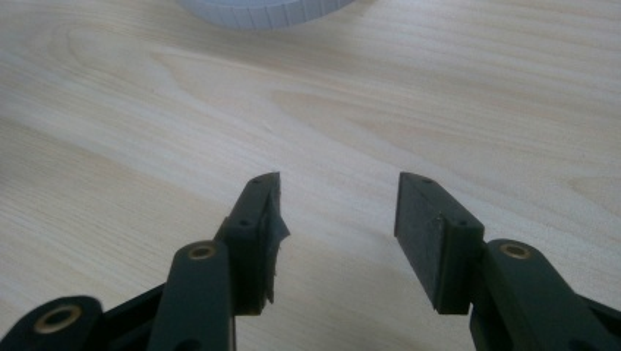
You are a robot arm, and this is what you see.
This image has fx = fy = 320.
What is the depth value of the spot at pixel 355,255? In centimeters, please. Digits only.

14.1

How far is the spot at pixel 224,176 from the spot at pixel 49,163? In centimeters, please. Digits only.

10.4

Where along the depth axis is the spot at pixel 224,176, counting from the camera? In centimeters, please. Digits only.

16.2

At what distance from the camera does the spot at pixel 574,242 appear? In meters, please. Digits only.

0.132

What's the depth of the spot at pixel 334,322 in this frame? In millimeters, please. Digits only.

132

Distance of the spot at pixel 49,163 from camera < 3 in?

No

